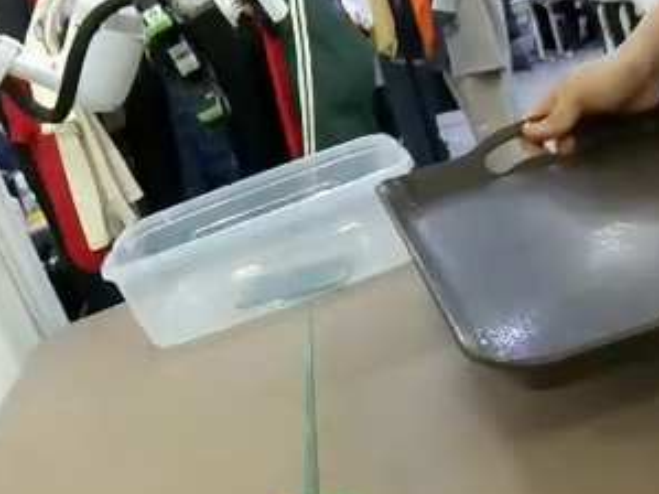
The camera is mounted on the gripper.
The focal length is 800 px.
Distance (the surface at <58, 450>, the surface at <547, 395>): 41.5 cm
viewer distance to the surface at <58, 450>: 64.6 cm
nearer the camera, the surface at <126, 186> or the surface at <547, 395>: The surface at <547, 395>
direct distance the surface at <358, 292>–the surface at <646, 95>: 32.8 cm
Distance (the surface at <126, 186>, the surface at <649, 411>): 173.2 cm
estimated depth of the surface at <358, 292>: 77.1 cm
range delta the surface at <646, 95> minus the surface at <649, 411>: 20.4 cm
viewer distance to the surface at <624, 148>: 62.9 cm
